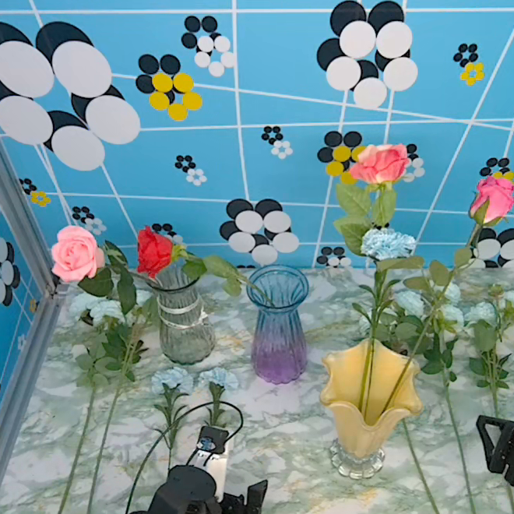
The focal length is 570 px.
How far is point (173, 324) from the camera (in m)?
0.999
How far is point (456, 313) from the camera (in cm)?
109.7
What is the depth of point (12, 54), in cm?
89.8
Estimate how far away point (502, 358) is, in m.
1.088
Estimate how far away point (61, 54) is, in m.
0.896
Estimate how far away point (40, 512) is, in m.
0.911
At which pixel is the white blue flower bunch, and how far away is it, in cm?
(455, 421), 100.3 cm
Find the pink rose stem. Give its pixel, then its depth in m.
(76, 256), 0.680 m
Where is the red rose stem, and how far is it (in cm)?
(156, 250), 84.7 cm
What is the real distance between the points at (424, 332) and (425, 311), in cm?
4.2
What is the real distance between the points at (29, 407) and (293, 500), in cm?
51.0
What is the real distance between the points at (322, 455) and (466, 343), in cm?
37.4
